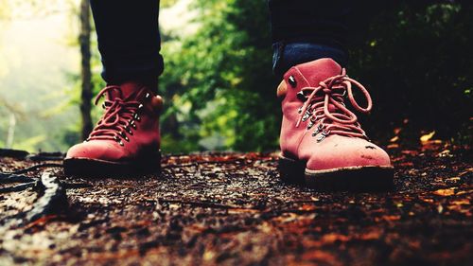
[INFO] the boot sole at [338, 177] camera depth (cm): 66.4
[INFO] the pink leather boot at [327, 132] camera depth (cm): 72.4
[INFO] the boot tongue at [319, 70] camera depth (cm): 76.5
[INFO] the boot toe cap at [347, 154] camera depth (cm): 66.9
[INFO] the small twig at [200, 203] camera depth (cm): 59.5
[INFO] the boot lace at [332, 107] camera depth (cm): 74.9
